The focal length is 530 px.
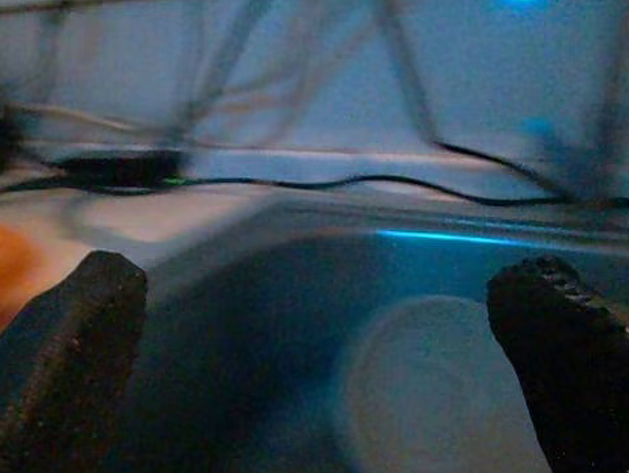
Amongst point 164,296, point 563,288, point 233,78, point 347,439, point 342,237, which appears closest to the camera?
point 563,288

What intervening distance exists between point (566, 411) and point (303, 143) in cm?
47.1

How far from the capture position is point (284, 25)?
0.489 meters

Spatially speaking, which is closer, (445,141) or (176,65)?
(445,141)

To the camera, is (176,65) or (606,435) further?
(176,65)

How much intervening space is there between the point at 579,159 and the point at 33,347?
1.289 feet

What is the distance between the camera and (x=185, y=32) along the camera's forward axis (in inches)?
20.90

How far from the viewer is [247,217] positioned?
17.61 inches

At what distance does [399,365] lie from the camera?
1.295ft

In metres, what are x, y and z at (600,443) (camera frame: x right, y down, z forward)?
(0.039, 0.028, 0.073)

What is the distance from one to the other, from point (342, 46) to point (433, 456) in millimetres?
347

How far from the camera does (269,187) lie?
0.522 metres

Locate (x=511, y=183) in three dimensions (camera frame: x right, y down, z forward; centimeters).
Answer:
(16.5, -4.5, 45.0)

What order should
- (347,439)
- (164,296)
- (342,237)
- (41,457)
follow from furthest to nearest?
1. (342,237)
2. (347,439)
3. (164,296)
4. (41,457)

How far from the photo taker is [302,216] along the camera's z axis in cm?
44.8

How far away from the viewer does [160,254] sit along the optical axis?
0.367 meters

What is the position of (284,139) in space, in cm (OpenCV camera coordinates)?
(-3.1, -9.9, 54.0)

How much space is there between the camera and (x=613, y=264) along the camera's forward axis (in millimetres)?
367

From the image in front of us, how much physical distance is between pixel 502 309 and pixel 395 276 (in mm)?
326

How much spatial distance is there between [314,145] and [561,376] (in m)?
0.463

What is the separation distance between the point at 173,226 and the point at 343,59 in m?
0.214

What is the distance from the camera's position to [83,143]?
0.634 m

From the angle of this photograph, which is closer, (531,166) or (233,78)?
(531,166)
